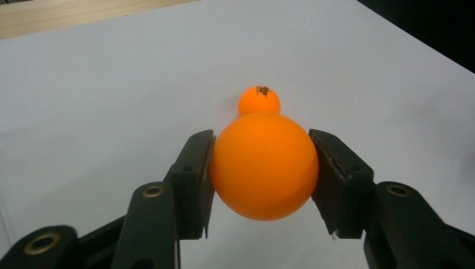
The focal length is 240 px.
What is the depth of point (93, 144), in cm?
19.9
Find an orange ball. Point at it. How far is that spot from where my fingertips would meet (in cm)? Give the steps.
Where the fingertips would meet: pixel (258, 150), depth ≈ 11.4 cm
Orange ball: pixel (264, 160), depth ≈ 6.9 cm
Ahead = object depth - fingertip depth = 6.9 - 11.4 = -4.5 cm
Right of the fingertips ≈ -0.2 cm
Down from the fingertips ≈ 0.0 cm
Total distance = √(ahead² + right² + down²) = √((-4.5)² + (-0.2)² + 0.0²) = 4.5 cm
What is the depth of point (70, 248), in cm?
5.4
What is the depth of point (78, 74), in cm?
23.5
